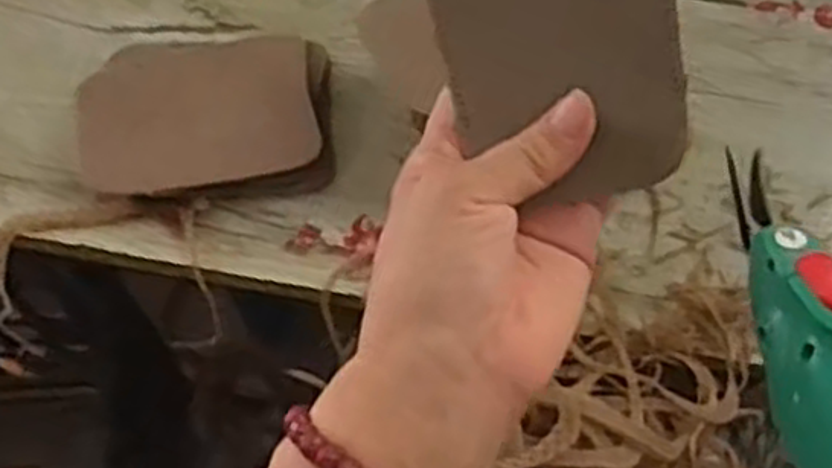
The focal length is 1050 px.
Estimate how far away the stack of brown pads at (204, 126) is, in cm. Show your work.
Opposite edges: (75, 125), (329, 109)
Actual size ~ 12.9 cm
Size in the image = sqrt((329 - 75)**2 + (125 - 109)**2) = 255 px
Depth = focal length * actual size / size in the image = 1050 * 12.9 / 255 = 53.1 cm
